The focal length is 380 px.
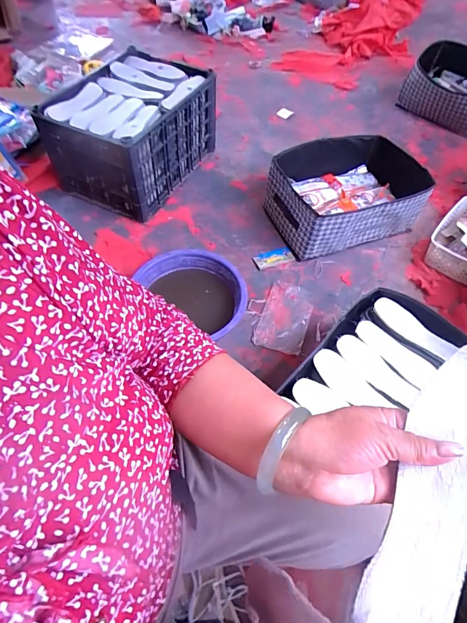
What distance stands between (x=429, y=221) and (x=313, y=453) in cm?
122.7

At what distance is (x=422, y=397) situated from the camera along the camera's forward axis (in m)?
0.31

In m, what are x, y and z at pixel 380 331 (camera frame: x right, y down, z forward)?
(0.325, 0.044, 0.826)

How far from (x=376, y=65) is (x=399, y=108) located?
1.781ft

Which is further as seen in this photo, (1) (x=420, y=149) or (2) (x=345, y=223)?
(1) (x=420, y=149)

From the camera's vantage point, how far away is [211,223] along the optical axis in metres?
1.25

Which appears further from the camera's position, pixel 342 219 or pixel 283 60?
pixel 283 60

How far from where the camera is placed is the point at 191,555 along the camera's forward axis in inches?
17.32

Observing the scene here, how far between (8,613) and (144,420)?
13.2 centimetres

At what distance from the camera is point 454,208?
1183mm

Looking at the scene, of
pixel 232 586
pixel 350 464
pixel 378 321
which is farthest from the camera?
pixel 378 321

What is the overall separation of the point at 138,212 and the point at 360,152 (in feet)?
2.46

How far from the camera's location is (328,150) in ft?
4.01

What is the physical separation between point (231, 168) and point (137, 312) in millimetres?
1227

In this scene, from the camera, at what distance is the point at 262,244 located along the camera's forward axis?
118.3 centimetres

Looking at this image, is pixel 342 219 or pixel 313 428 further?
pixel 342 219

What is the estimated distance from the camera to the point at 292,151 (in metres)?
1.21

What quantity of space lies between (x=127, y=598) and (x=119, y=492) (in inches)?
2.96

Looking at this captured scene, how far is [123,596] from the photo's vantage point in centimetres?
25.8

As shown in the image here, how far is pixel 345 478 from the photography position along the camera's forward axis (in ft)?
0.95

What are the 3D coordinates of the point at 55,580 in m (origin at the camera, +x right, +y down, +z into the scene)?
(-0.104, 0.157, 0.219)

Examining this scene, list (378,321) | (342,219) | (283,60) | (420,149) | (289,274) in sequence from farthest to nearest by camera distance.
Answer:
(283,60) → (420,149) → (289,274) → (342,219) → (378,321)

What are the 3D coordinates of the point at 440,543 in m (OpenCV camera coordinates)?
(0.145, 0.162, 0.262)
